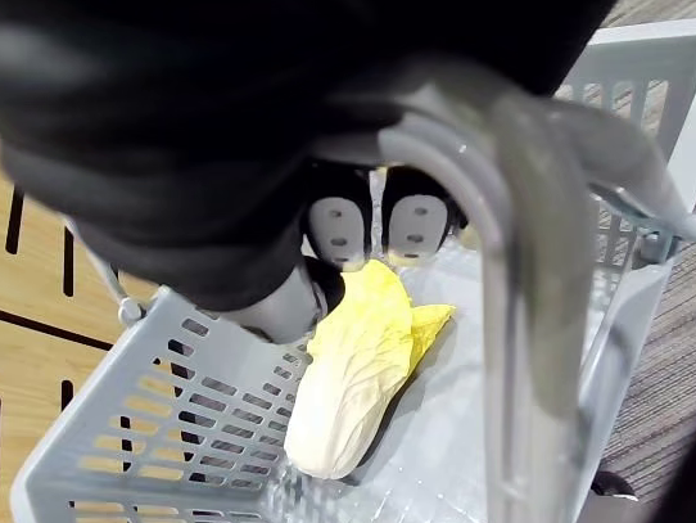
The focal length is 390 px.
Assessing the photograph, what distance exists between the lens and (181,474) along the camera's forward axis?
28.4cm

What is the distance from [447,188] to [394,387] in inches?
10.77

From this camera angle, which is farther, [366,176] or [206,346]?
[206,346]

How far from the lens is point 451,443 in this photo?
29.7cm

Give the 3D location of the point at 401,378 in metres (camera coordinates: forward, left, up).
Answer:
(0.315, -0.044, -0.096)

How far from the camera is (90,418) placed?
247 mm

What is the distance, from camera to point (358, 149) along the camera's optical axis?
6.9 cm

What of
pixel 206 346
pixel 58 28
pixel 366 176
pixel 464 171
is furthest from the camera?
pixel 206 346

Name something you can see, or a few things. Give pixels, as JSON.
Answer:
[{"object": "pale yellow cabbage", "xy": [353, 377]}]

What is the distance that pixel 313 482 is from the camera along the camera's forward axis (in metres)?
0.324

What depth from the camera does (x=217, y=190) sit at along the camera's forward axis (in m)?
0.061

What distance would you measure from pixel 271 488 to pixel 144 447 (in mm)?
115

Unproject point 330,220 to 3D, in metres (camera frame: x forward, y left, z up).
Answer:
(0.093, 0.004, 0.010)

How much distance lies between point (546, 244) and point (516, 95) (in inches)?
0.91

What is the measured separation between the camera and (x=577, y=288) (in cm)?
6.5

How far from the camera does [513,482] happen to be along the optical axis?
89 millimetres

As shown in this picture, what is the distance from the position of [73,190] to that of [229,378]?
0.858ft
